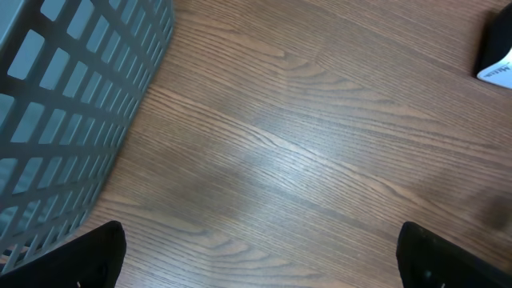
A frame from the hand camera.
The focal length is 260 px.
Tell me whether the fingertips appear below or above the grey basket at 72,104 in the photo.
Below.
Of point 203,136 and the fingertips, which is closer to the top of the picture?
Point 203,136.
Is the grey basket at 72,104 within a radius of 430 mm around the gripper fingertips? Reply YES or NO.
YES.
